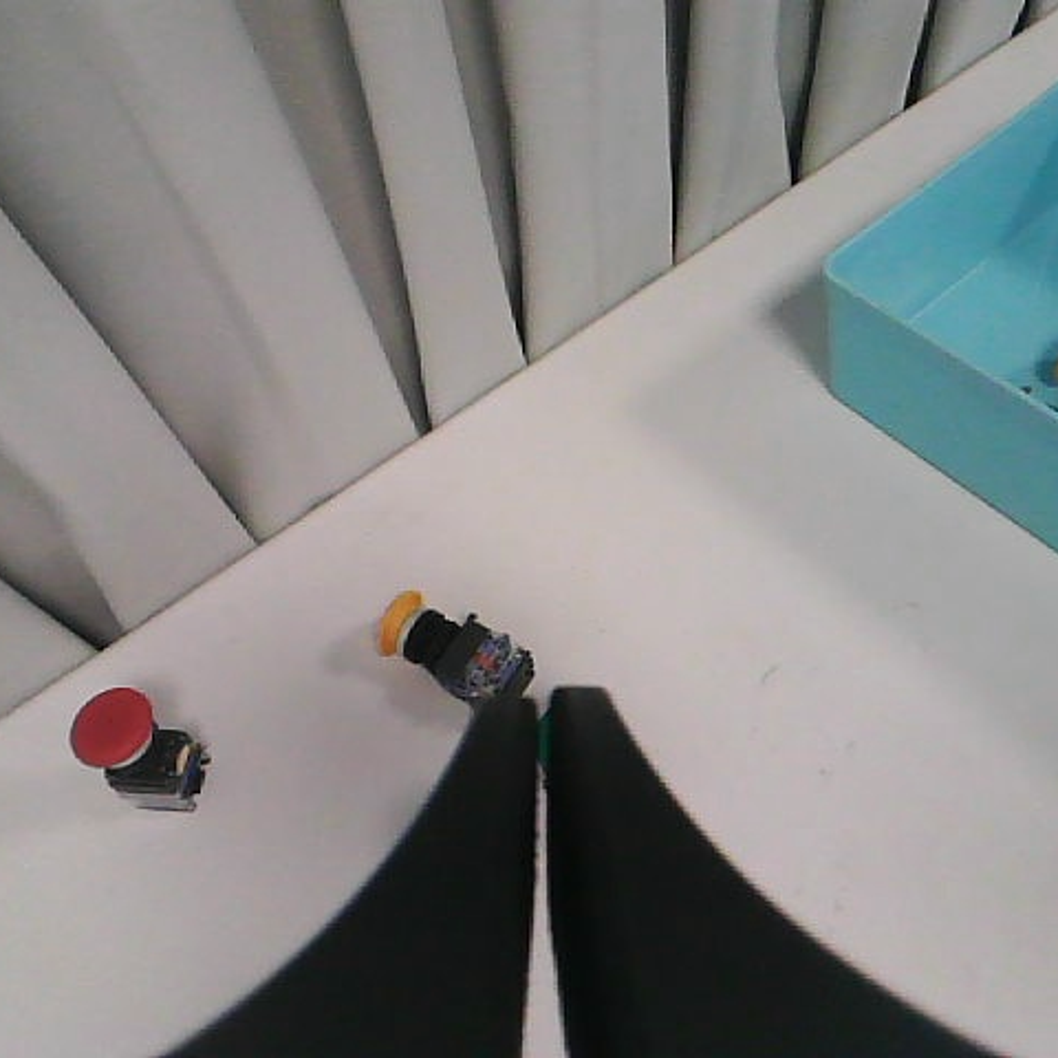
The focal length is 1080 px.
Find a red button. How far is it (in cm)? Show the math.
Position in the image: (113, 728)
Endpoints: (71, 727), (153, 727)
Span in pixels = 153 − 71 = 82 px
Physical span ≈ 3.7 cm
Distance from the camera = focal length × physical span ÷ span in pixels = 1080 × 3.7 ÷ 82 = 48.7 cm
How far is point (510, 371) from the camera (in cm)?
68.4
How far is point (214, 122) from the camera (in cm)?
42.1
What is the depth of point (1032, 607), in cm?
54.7
